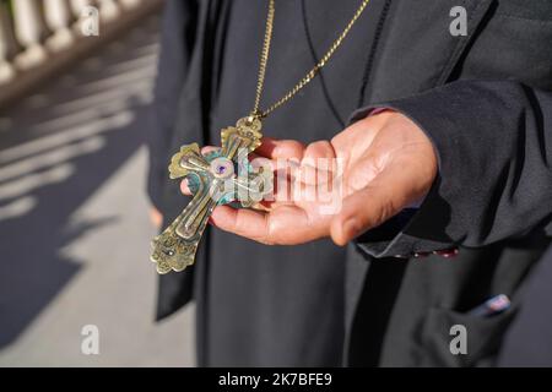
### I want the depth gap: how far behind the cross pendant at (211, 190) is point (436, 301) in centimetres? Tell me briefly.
8.4cm, approximately.

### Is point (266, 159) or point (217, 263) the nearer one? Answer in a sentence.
I'd say point (266, 159).

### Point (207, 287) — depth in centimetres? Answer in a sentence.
It's about 70.3cm away.

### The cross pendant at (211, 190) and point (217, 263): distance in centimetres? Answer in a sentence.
That's roughly 16.2cm.

